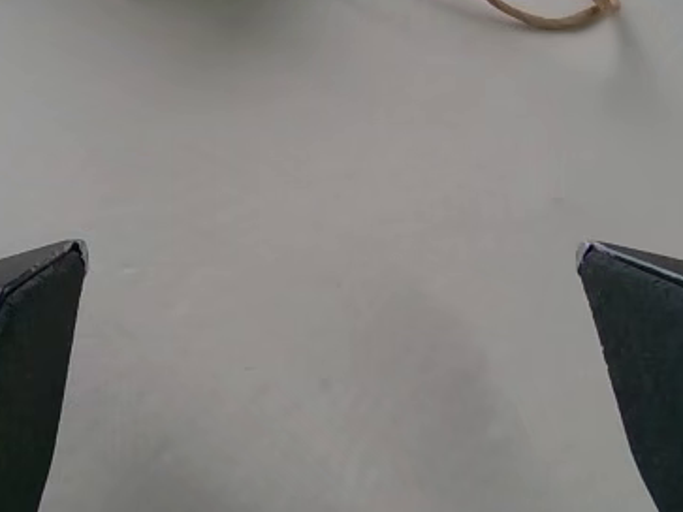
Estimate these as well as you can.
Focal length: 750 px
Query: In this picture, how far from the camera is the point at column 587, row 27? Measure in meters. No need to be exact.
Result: Around 0.21 meters
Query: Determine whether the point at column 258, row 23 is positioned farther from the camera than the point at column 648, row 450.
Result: Yes
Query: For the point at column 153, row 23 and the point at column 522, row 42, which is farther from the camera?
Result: The point at column 522, row 42
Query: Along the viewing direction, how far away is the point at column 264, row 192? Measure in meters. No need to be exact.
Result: Around 0.15 meters
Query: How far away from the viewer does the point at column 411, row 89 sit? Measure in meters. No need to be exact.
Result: Around 0.18 meters
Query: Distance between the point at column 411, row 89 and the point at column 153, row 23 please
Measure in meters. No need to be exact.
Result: Around 0.06 meters
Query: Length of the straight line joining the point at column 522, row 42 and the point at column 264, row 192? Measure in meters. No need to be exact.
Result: Around 0.09 meters
